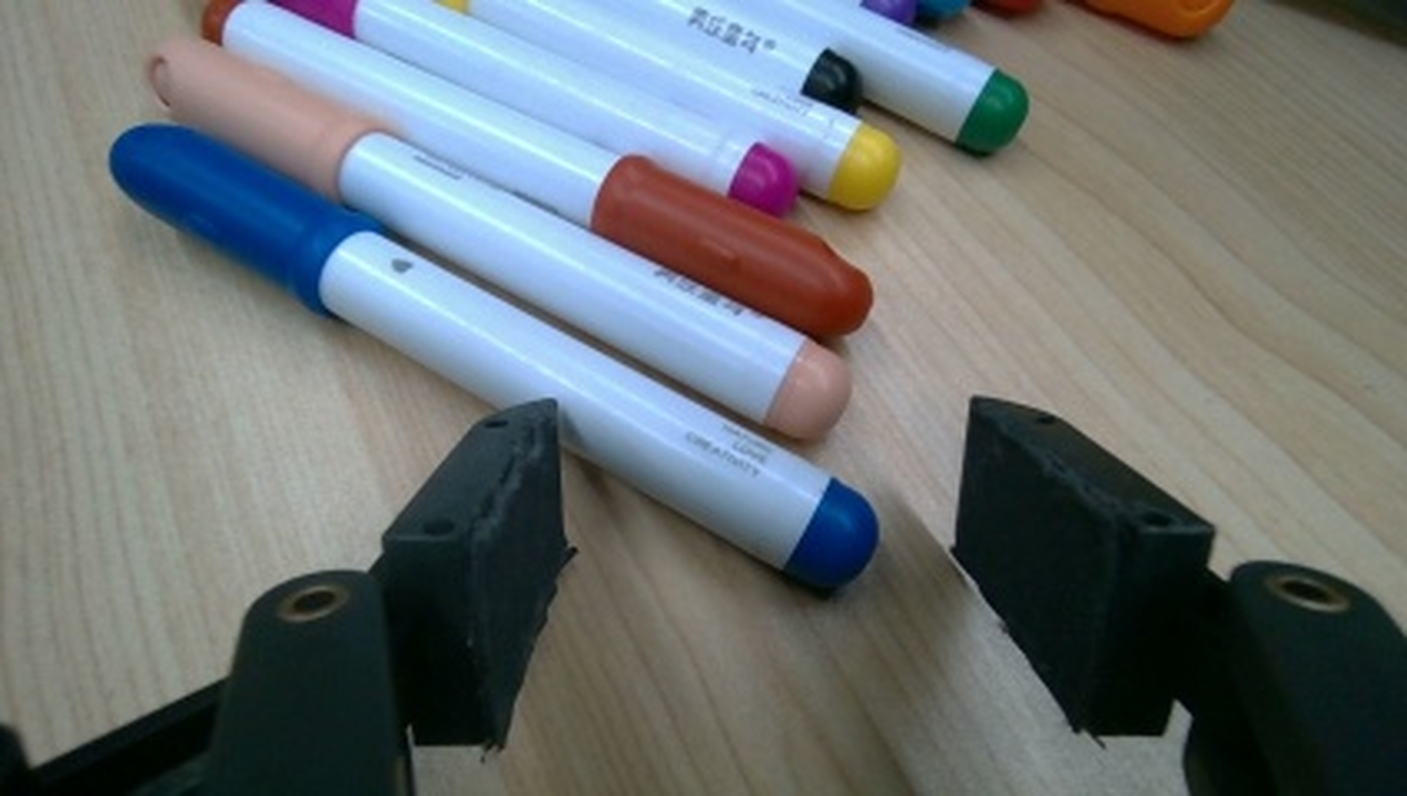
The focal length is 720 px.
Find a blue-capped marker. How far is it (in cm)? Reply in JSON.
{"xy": [735, 482], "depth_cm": 10.1}
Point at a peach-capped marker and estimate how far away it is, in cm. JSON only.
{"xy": [705, 339], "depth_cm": 10.9}
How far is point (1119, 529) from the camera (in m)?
0.065
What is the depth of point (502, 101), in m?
0.131
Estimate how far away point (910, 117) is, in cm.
14.8
